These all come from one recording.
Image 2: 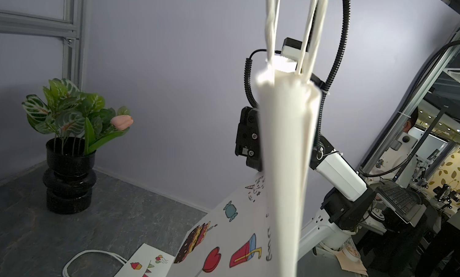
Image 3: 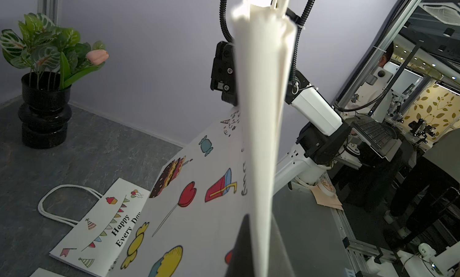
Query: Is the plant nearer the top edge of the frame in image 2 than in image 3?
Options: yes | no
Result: no
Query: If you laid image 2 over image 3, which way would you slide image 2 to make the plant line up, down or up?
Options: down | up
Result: up
